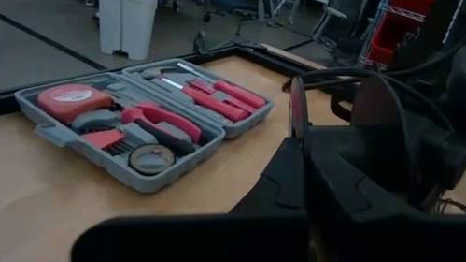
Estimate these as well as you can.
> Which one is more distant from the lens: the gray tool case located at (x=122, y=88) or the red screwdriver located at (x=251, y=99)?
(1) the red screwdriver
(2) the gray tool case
(1) the red screwdriver
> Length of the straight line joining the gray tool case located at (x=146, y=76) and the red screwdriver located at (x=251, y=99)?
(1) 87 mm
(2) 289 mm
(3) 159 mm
(3) 159 mm
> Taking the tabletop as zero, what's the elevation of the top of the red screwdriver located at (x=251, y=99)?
24 mm.
